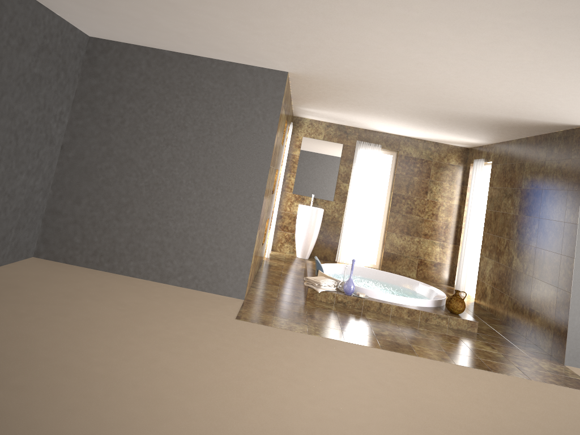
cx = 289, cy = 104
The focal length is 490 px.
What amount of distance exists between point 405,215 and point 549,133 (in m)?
3.45

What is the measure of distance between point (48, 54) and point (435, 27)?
12.2 feet

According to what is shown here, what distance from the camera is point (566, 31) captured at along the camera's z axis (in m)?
2.93

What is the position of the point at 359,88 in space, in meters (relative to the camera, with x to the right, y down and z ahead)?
(0.80, -0.19, 5.66)

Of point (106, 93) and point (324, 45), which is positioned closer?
point (324, 45)

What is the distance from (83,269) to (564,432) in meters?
4.48

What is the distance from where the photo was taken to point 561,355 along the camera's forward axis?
507 centimetres

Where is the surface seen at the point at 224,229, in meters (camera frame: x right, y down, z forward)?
(-0.71, 1.34, 5.28)

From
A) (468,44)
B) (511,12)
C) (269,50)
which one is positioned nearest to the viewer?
(511,12)

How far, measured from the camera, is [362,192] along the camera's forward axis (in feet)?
29.6

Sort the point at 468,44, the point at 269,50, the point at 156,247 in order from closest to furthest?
the point at 468,44
the point at 269,50
the point at 156,247

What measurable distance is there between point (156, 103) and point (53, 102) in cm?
105

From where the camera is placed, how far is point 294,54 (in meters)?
4.70

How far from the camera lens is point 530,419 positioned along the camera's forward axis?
3.44 metres

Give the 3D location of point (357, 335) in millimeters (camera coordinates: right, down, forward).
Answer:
(644, 2196, 4659)

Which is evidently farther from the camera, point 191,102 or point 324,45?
point 191,102

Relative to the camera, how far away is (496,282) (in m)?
6.93

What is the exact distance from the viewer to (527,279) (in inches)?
239

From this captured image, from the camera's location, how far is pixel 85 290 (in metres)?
4.45

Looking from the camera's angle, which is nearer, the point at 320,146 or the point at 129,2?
the point at 129,2

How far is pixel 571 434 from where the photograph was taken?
3.34 m

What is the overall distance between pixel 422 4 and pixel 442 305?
184 inches

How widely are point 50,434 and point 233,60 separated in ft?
12.6
